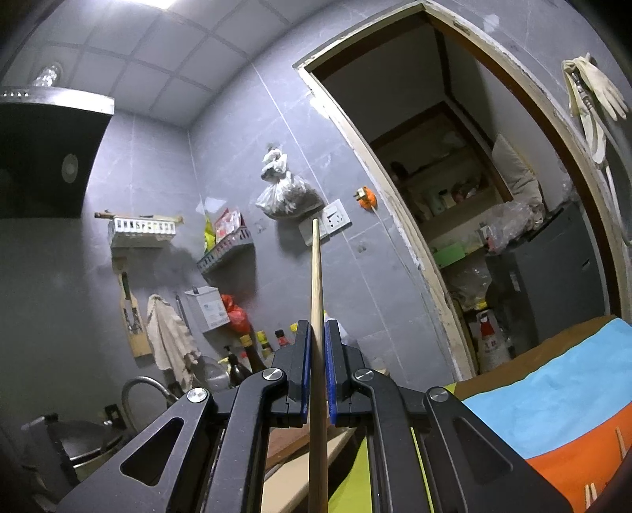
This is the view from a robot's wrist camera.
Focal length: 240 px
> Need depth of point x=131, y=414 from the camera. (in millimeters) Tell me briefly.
From the lens, point x=131, y=414 is about 382 millimeters away.
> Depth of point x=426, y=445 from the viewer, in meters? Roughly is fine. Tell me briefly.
The depth of point x=426, y=445 is 0.05 meters.
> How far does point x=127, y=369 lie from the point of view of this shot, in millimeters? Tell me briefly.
The camera sees point x=127, y=369 at a depth of 522 millimeters.
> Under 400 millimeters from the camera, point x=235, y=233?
No
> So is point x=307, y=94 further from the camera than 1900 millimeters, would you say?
No
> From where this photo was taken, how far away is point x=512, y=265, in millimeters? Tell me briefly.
Point x=512, y=265 appears at a camera distance of 791 millimeters.
